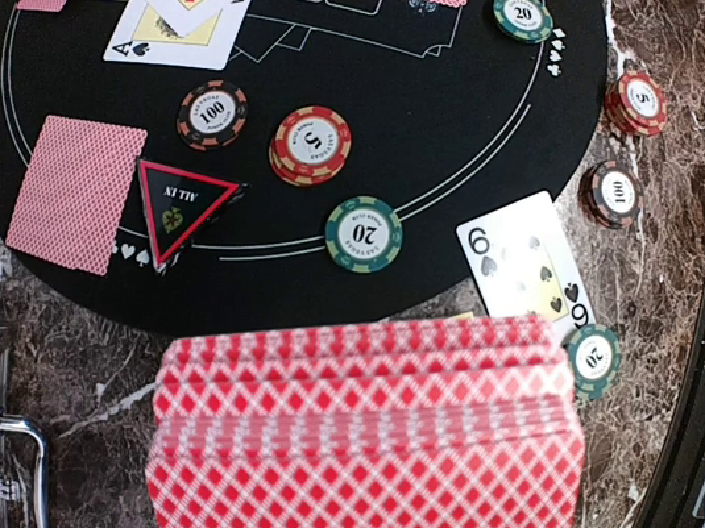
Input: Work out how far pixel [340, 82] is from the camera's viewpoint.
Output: about 9.7 in
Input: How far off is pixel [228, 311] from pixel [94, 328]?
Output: about 3.4 in
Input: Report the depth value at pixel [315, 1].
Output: about 9.9 in
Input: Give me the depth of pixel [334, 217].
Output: about 9.2 in
